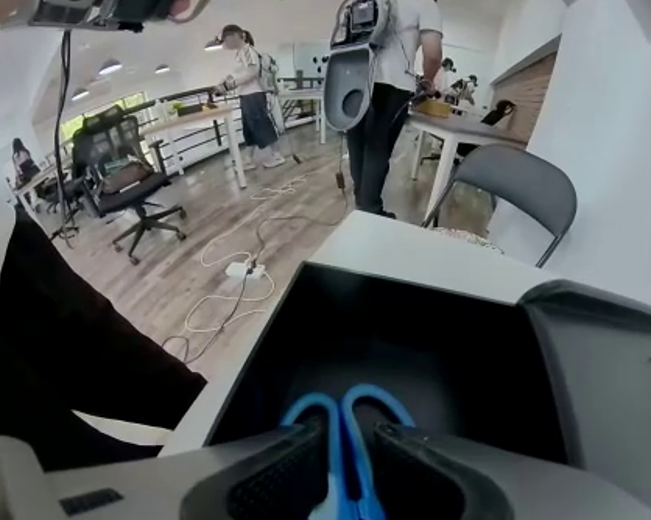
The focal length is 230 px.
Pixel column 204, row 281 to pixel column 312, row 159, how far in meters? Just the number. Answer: 2.15
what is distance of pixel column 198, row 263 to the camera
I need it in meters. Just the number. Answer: 1.42
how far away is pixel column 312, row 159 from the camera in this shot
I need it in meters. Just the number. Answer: 2.90
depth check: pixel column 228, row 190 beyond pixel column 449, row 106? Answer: yes
